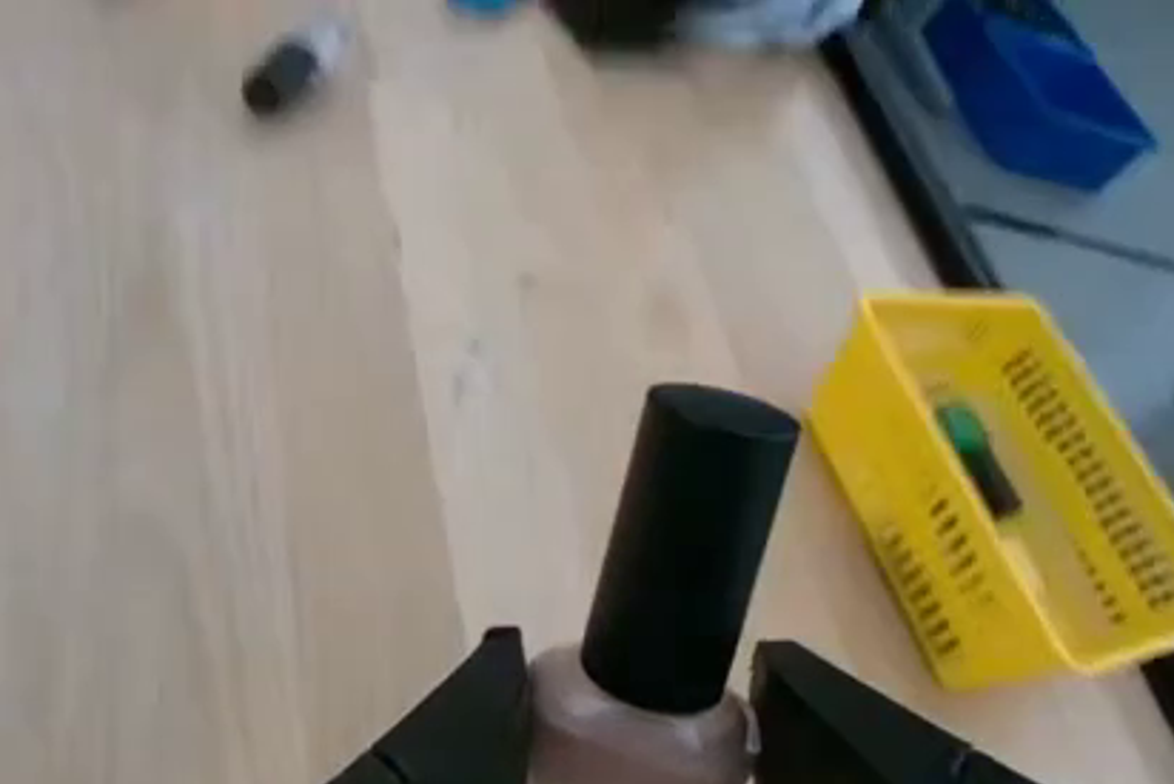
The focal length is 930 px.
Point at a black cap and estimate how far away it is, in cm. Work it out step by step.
Position in the image: (691, 540)
Endpoints: (640, 708), (730, 390)
Size in the image = √((730 − 640)² + (708 − 390)²) = 330 px
Actual size ≈ 3.4 cm
Distance = focal length × actual size / size in the image = 930 × 3.4 / 330 = 9.6 cm
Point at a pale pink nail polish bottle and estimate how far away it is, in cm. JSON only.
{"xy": [659, 668], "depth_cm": 9.4}
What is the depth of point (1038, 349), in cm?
38.7
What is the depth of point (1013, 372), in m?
0.397
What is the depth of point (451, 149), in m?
0.377
